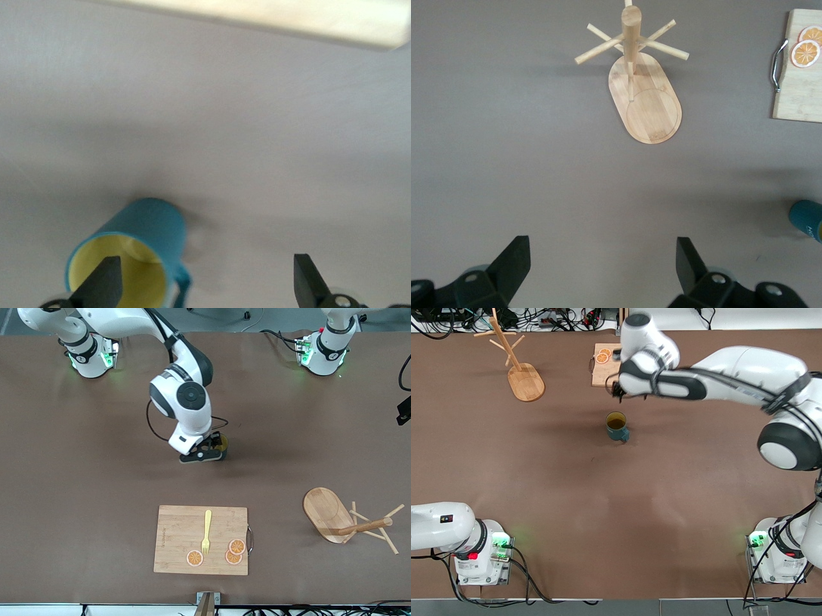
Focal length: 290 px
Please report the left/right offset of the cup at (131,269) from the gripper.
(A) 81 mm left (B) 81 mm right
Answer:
A
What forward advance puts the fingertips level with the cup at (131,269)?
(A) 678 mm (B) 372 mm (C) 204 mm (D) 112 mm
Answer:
D
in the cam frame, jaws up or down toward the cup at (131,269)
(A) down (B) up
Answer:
A
